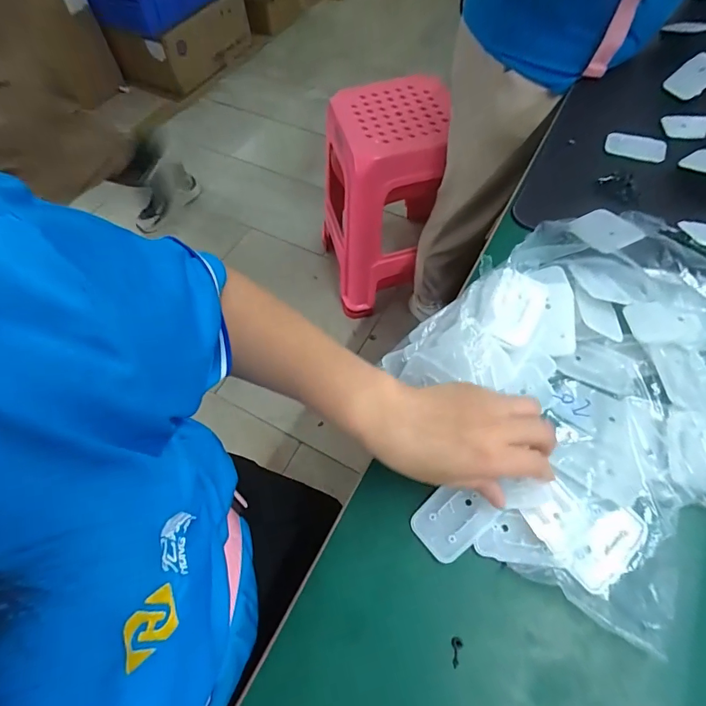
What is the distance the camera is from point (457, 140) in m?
0.88

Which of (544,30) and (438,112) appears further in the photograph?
(438,112)

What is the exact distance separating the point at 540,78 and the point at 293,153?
1302mm

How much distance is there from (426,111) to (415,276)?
388 mm

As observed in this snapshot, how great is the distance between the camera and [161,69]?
1.91 meters

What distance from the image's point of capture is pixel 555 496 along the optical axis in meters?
0.32

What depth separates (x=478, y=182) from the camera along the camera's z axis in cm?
81.7

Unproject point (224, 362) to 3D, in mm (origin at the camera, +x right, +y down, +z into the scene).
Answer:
(-96, 7, 310)

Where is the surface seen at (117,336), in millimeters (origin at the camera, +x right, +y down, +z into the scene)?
(-103, -7, 181)

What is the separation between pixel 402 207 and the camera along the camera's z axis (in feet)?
4.83

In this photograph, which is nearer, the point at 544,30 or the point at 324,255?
the point at 544,30

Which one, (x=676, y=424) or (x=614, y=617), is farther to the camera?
(x=676, y=424)

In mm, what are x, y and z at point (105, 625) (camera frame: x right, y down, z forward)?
(-96, 106, 161)

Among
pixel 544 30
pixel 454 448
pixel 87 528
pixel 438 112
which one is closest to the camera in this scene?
pixel 87 528

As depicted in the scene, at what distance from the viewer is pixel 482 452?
0.26 meters

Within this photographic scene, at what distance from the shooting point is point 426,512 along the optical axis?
1.078 feet

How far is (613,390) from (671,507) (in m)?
0.10

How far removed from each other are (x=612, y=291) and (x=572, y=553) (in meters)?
0.24

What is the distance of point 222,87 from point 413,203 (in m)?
1.26

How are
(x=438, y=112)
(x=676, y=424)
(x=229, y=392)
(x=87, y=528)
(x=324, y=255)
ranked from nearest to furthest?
(x=87, y=528) < (x=676, y=424) < (x=438, y=112) < (x=229, y=392) < (x=324, y=255)

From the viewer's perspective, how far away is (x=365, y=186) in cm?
96.6

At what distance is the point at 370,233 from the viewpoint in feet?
3.44

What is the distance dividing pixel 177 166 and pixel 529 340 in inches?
55.67
